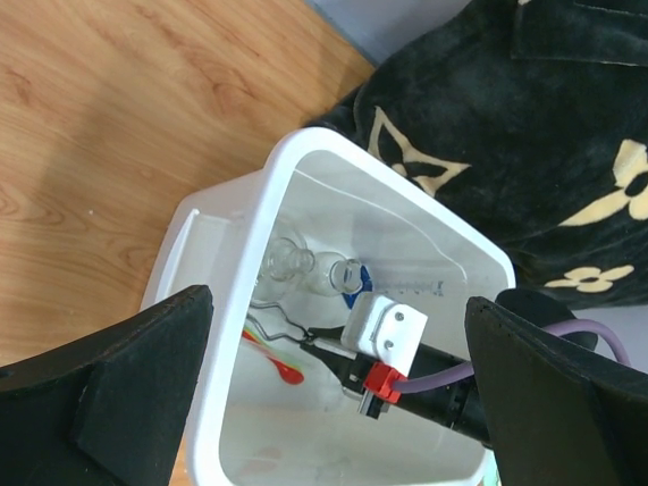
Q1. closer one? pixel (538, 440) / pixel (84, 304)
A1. That would be pixel (538, 440).

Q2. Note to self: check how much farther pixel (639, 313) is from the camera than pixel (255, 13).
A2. 29.8 cm.

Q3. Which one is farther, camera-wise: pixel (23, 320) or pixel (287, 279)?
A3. The more distant is pixel (287, 279).

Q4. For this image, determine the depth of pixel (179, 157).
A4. Somewhere near 40.4 cm.

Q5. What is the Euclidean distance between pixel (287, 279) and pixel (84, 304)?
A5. I'd say 16.6 cm.

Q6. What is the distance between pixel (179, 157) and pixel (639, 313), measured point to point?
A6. Estimated: 79.8 cm.

